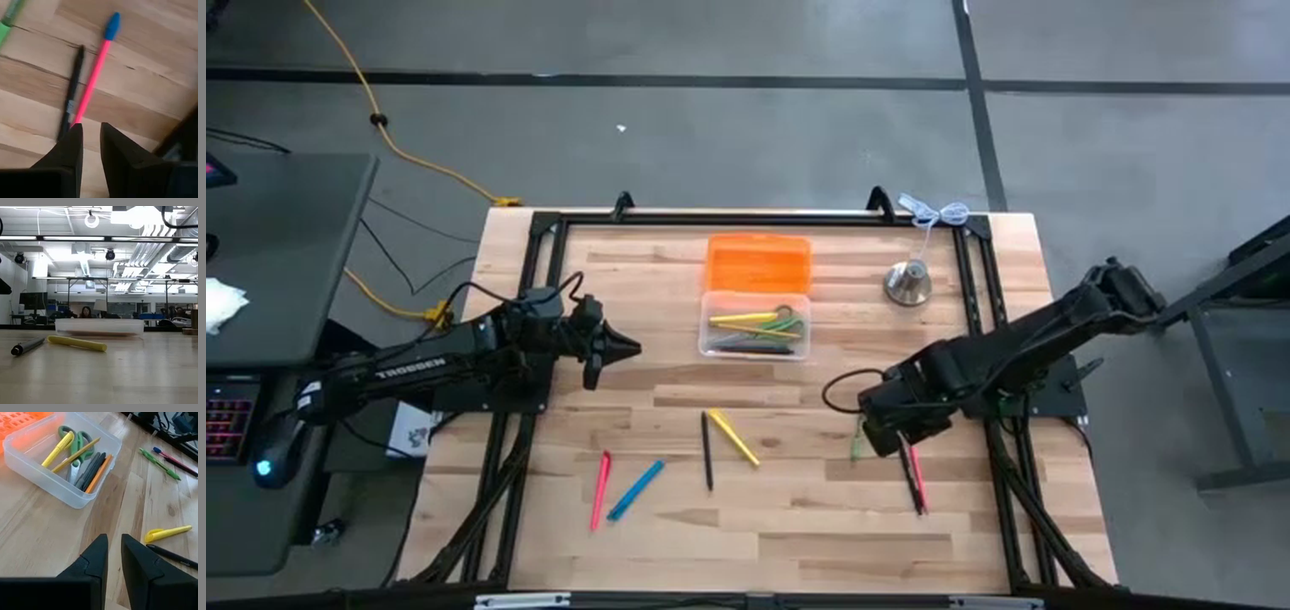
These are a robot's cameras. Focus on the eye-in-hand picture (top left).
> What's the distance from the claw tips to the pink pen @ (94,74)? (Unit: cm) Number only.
10.0
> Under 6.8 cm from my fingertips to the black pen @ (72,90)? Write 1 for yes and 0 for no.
0
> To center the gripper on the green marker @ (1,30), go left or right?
left
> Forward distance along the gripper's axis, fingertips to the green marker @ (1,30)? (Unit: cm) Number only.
8.6
